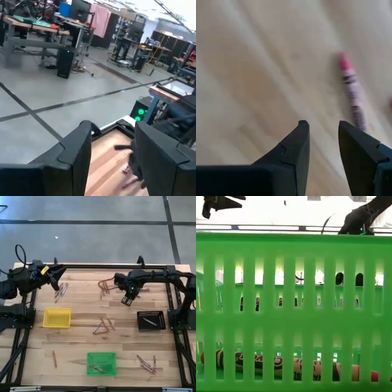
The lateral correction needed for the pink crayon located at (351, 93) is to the right.
